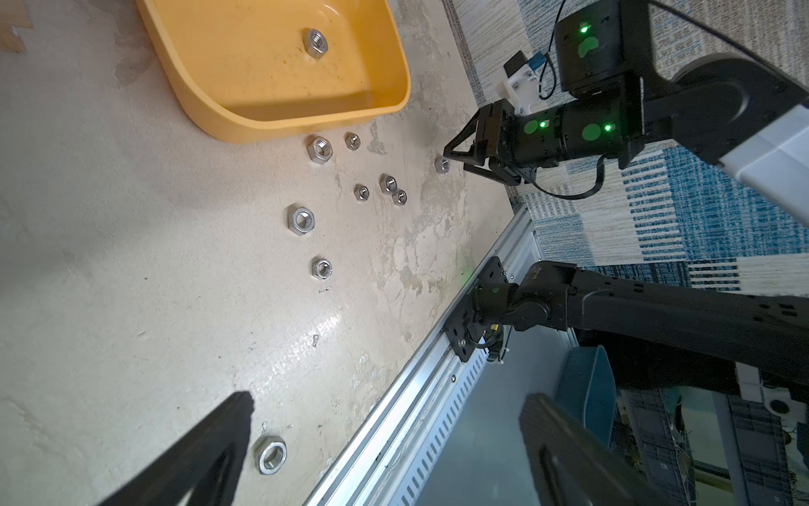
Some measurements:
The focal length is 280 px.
Q1. When handing tools across in bottom-to-top image order, which of the hex nut at pixel (271, 448) or the larger nut at pixel (389, 185) passes over last?
[A] the larger nut
[B] the hex nut
A1. A

Q2. Someone says the larger nut at pixel (389, 185) is nearer to the camera than the hex nut at pixel (271, 448). Are they right?
[A] no
[B] yes
A2. A

Q3. If the photo were flipped vertically, which side would the hex nut at pixel (271, 448) be on, right or left?
[A] right
[B] left
A3. B

